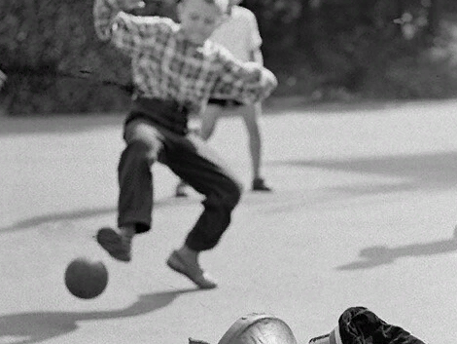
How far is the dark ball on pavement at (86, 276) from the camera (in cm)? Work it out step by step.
Edge pixels: (63, 278), (108, 278)
Real size ≈ 22.2 cm
Apparent size = 108 - 63 = 45 px
Focal length ≈ 1260 px
Depth = focal length * real size / apparent size = 1260 * 22.2 / 45 = 621.6 cm
